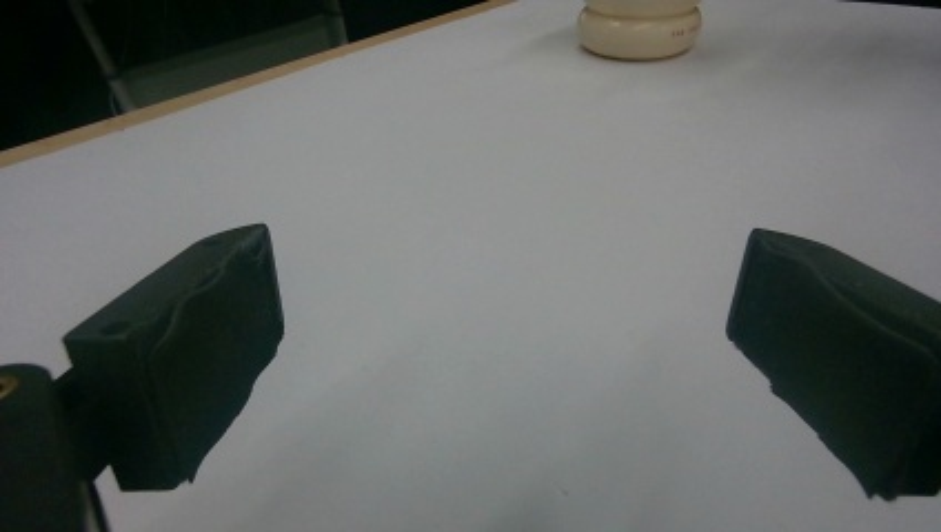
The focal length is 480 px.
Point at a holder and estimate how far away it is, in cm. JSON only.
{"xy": [642, 29], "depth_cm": 38.3}
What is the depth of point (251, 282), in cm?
8.1
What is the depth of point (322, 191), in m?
0.27
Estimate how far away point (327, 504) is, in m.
0.14
